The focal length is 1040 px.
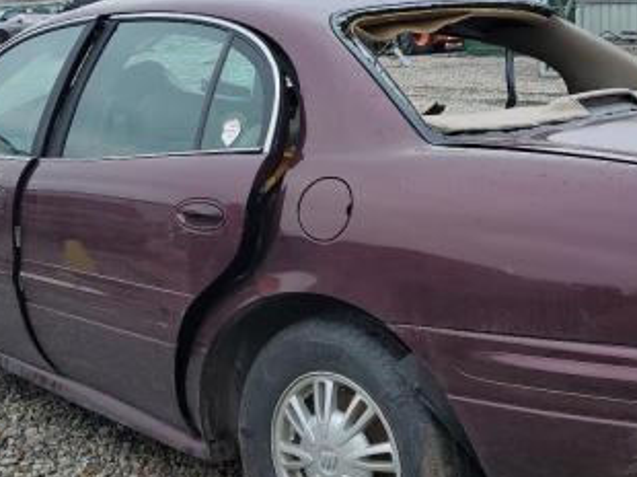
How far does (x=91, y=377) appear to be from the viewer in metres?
3.30

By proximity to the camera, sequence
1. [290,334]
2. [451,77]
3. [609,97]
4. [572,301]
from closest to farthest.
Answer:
1. [572,301]
2. [290,334]
3. [609,97]
4. [451,77]

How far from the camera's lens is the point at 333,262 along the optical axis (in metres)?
2.45

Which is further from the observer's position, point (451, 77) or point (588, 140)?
point (451, 77)

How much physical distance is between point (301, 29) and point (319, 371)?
0.91m

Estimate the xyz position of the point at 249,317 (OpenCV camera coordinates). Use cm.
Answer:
(-18, 21, 272)

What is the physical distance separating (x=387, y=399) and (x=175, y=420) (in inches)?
33.1

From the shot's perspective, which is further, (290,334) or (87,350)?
(87,350)

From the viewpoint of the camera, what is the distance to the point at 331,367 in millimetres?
2511

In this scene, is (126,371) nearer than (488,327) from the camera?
No

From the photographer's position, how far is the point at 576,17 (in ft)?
75.1

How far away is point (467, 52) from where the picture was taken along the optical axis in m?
23.7

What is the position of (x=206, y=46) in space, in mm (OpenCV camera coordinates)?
(-317, -548, 3023)

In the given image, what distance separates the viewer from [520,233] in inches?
84.5

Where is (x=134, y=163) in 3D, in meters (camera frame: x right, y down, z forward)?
(-0.52, -0.21, 3.02)

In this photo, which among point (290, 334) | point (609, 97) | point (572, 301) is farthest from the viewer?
point (609, 97)

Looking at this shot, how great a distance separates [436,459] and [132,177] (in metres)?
1.21

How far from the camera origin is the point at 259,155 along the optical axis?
2674 mm

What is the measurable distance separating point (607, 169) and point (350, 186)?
62 centimetres

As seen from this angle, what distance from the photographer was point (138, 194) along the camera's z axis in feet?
9.65

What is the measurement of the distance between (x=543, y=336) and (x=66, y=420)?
236cm

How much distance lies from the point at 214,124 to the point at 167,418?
33.7 inches

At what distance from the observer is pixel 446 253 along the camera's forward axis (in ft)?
7.35
